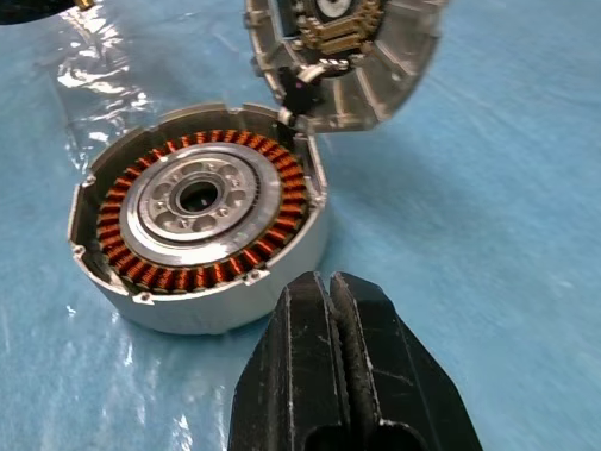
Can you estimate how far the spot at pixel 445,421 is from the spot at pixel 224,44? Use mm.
about 256 millimeters
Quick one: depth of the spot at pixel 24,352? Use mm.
about 163 millimeters
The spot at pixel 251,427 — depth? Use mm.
about 61 millimeters
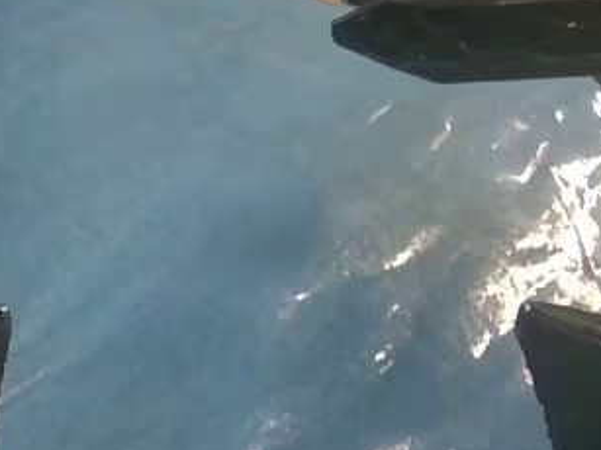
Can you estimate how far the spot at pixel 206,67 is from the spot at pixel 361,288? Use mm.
about 129 millimeters
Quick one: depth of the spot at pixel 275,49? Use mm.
about 337 millimeters
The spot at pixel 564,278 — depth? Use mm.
about 259 millimeters
